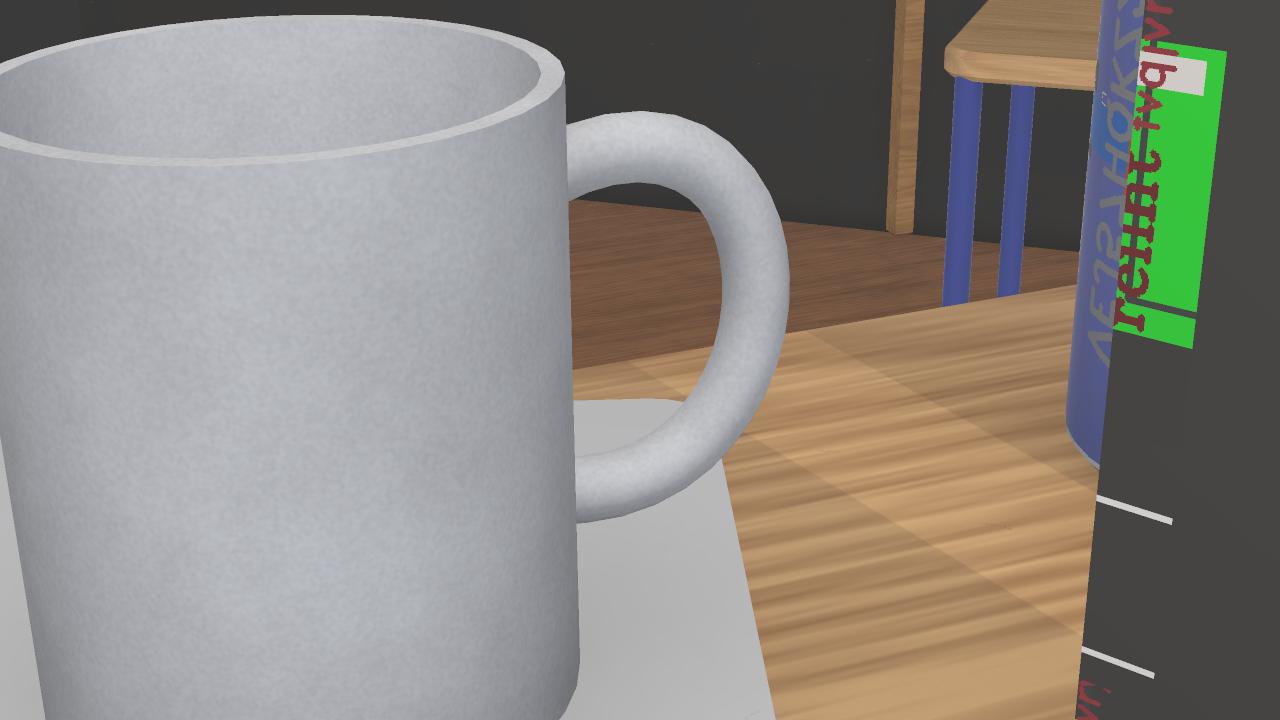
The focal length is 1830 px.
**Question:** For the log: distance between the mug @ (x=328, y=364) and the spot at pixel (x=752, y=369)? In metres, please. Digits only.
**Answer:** 0.081

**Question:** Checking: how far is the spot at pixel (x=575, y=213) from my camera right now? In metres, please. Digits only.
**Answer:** 2.824

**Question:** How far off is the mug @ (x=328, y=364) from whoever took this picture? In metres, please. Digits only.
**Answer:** 0.208

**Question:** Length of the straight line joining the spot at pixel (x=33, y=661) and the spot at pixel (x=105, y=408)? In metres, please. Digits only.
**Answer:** 0.074

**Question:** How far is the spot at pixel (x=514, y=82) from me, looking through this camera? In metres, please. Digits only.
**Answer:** 0.249

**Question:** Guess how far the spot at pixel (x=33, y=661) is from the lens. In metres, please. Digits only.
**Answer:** 0.268

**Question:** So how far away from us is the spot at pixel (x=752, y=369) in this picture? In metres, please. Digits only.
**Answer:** 0.270

